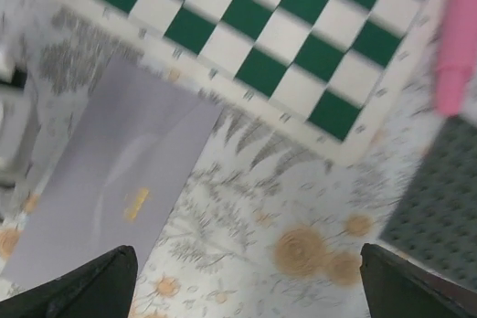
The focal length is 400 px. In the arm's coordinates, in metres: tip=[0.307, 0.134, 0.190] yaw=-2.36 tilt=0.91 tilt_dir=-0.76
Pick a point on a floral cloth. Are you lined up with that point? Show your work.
Floral cloth: pixel (249, 312)
Going straight down, the gripper lands at: (257, 235)
Gap right in the image ~ -0.007 m
Gap up in the image ~ -0.066 m
Image right, in the arm's axes = (cos(yaw), sin(yaw)) = (cos(-2.36), sin(-2.36)) = (-0.710, -0.704)
Image up, in the arm's axes = (-sin(yaw), cos(yaw)) = (0.704, -0.710)
Move = gap right * image right + gap up * image up = -0.007 * (-0.710, -0.704) + (-0.066) * (0.704, -0.710) = (-0.041, 0.052) m
Target = tip + move = (0.307, 0.134) + (-0.041, 0.052) = (0.266, 0.186) m
Length of the move = sqrt((-0.041)**2 + 0.052**2) = 0.066 m
Lined up (within 0.02 m)? 0.066 >= 0.02, so no
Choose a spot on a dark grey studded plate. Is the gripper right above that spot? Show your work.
Dark grey studded plate: pixel (475, 219)
Going straight down, the gripper lands at: (257, 235)
Gap right in the image ~ 0.184 m
Gap up in the image ~ 0.012 m
Image right, in the arm's axes = (cos(yaw), sin(yaw)) = (cos(-2.36), sin(-2.36)) = (-0.710, -0.704)
Image up, in the arm's axes = (-sin(yaw), cos(yaw)) = (0.704, -0.710)
Move = gap right * image right + gap up * image up = 0.184 * (-0.710, -0.704) + 0.012 * (0.704, -0.710) = (-0.122, -0.138) m
Target = tip + move = (0.307, 0.134) + (-0.122, -0.138) = (0.185, -0.004) m
Length of the move = sqrt((-0.122)**2 + (-0.138)**2) = 0.184 m
Lined up (within 0.02 m)? 0.184 >= 0.02, so no
